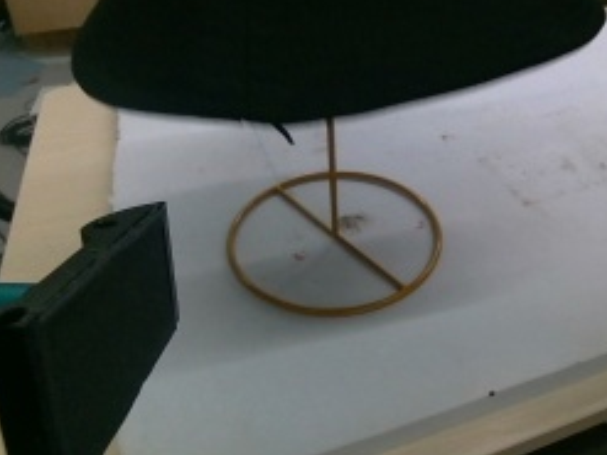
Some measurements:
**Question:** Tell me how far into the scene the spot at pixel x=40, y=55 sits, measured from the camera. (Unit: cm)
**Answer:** 251.6

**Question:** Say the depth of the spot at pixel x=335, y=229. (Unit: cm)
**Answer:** 40.2

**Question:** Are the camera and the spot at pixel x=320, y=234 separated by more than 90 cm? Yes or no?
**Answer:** No

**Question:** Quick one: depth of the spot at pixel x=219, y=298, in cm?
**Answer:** 36.8

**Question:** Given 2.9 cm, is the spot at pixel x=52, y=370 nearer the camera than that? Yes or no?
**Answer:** No

